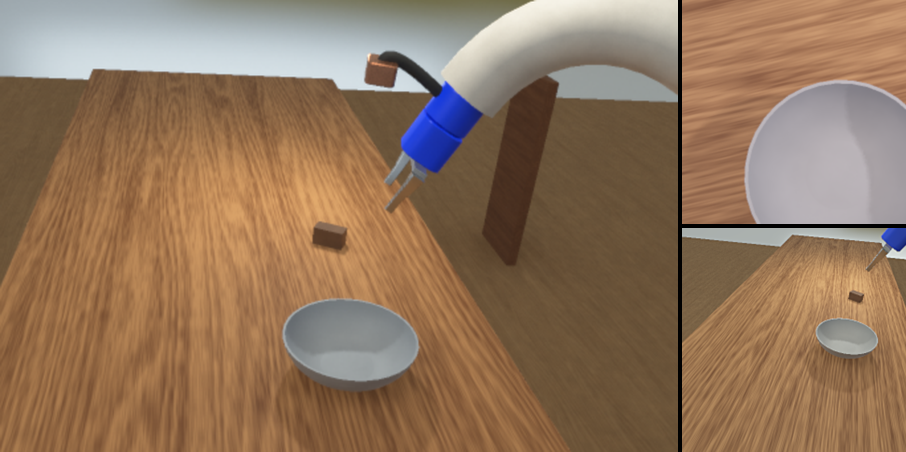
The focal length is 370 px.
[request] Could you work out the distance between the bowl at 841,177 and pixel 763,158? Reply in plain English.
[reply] Between the bowl at 841,177 and pixel 763,158, the distance is 3 inches.
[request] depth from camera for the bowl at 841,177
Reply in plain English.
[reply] The bowl at 841,177 is at a depth of 15 inches.
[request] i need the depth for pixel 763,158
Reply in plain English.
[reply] The camera depth at pixel 763,158 is 14 inches.
